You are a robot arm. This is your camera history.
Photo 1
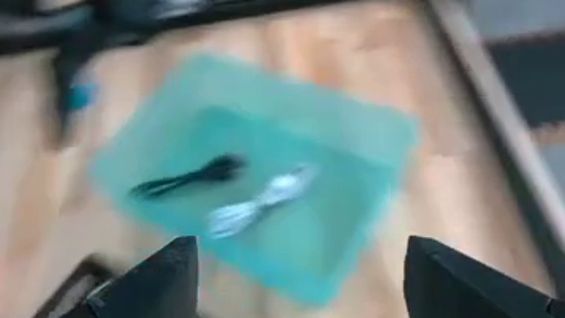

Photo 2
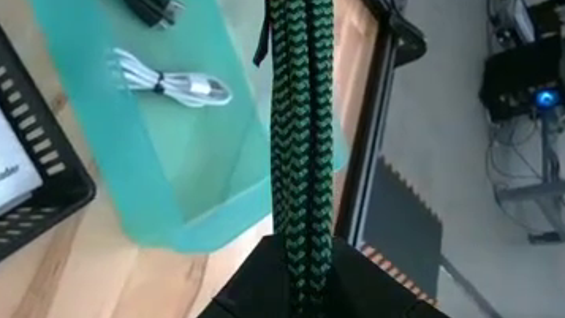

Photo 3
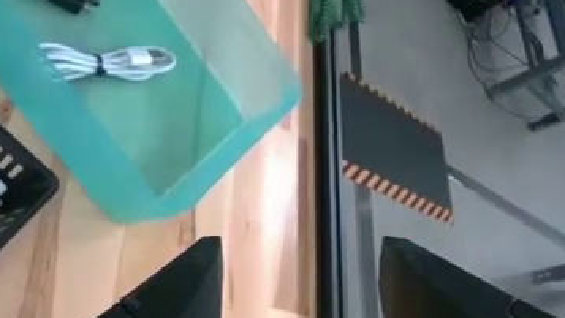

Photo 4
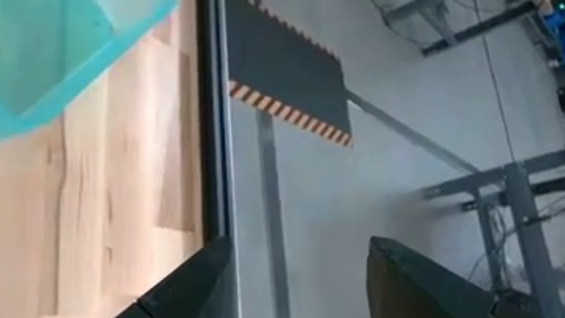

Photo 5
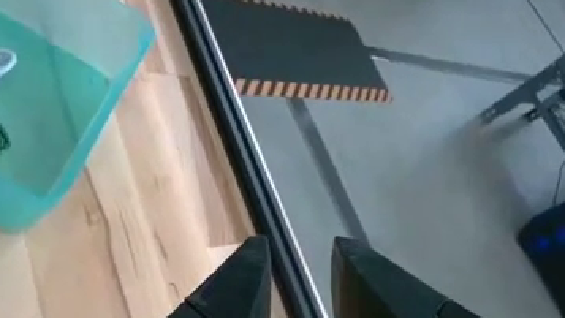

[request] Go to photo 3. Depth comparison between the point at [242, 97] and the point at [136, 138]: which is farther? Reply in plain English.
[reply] The point at [242, 97], by depth.
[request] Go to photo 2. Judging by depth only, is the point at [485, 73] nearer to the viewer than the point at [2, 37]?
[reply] No
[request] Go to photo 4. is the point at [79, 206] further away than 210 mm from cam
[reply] Yes
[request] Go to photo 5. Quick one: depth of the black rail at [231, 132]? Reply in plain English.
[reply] Depth: 471 mm.
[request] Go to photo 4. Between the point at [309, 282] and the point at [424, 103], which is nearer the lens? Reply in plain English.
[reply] It looks like the point at [309, 282] is nearer.
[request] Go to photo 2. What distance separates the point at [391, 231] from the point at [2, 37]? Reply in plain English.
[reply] Looks like 2174 mm.
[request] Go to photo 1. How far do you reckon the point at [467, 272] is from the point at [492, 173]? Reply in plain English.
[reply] Looks like 447 mm.
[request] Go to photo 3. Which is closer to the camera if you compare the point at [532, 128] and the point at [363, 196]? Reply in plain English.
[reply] The point at [363, 196], by the look of it.
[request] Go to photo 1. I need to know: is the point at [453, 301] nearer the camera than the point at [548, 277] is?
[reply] Yes
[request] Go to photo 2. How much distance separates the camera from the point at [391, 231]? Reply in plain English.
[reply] Maybe 2296 mm.
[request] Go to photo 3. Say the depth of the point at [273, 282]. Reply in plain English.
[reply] That's 419 mm.
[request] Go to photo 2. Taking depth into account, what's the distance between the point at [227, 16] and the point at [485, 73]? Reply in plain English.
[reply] Just about 3700 mm.
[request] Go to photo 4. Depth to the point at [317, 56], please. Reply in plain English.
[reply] Somewhere near 2603 mm.
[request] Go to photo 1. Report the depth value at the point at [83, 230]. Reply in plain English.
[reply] Somewhere near 502 mm.
